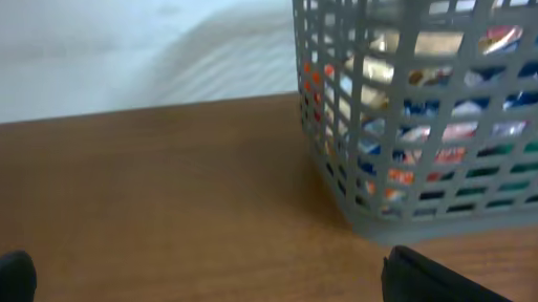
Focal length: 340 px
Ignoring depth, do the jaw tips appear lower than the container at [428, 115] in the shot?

Yes.

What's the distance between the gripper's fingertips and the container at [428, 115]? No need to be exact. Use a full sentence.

The distance separating the container at [428, 115] from the fingertips is 9 inches.

